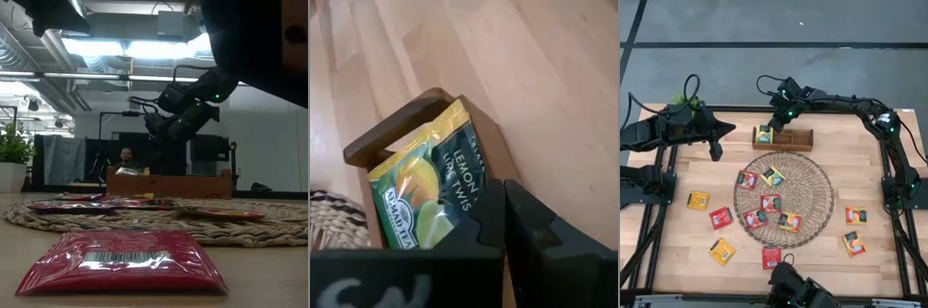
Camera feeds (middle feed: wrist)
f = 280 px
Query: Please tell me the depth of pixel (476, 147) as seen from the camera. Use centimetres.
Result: 12.1cm
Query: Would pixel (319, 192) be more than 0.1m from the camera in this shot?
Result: yes
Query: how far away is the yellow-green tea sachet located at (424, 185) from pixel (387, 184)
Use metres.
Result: 0.026m
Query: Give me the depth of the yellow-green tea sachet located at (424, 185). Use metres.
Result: 0.133m
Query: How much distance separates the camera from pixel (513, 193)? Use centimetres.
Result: 9.5cm
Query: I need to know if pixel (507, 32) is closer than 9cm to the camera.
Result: no
